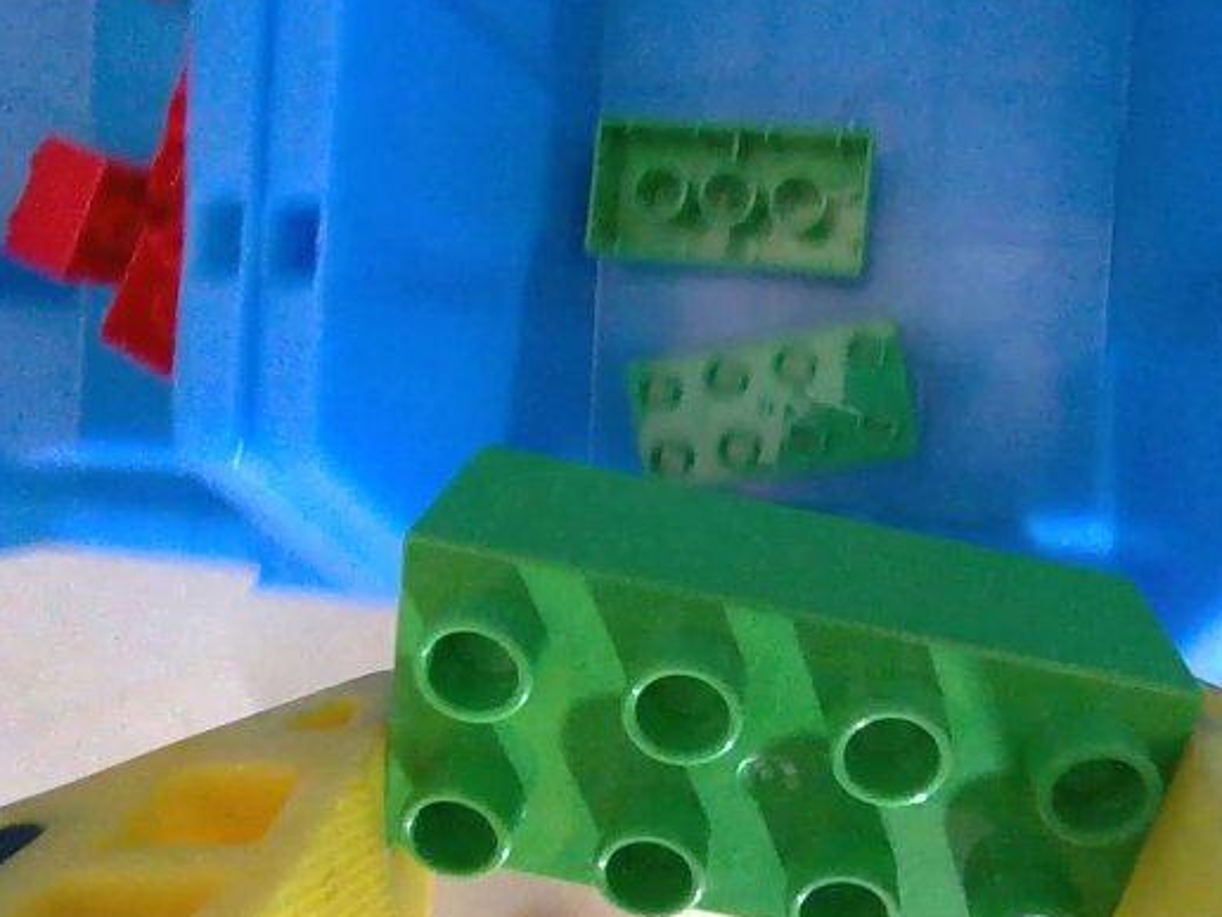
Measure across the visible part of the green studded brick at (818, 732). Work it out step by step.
True size ≈ 6.3 cm
Opposite edges: (398, 643), (1160, 805)
Apparent size = √((1160 − 398)² + (805 − 643)²) = 779 px
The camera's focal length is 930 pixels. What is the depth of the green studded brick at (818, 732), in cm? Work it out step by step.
Distance from the camera = focal length × true size ÷ apparent size = 930 × 6.3 ÷ 779 = 7.5 cm
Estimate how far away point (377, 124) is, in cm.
14.3
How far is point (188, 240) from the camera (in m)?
0.133
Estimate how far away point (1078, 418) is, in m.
0.216
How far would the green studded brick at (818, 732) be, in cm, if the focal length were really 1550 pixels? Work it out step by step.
Distance from the camera = focal length × true size ÷ apparent size = 1550 × 6.3 ÷ 779 = 12.5 cm
